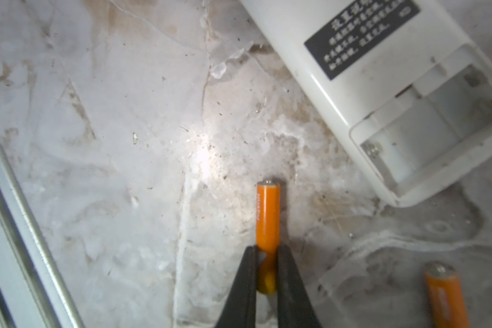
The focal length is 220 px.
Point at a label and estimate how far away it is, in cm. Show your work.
Position in the image: (383, 9)
Edges: (345, 7), (375, 45)
Span in pixels = sqrt((375 - 345)^2 + (45 - 7)^2) = 48 px
Physical span: about 1.7 cm
Depth = focal length * physical span / span in pixels = 220 * 1.7 / 48 = 7.8 cm
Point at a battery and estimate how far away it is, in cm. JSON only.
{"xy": [268, 188], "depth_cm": 9.2}
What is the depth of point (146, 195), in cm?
11.2
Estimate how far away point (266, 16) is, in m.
0.084
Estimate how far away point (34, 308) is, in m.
0.123
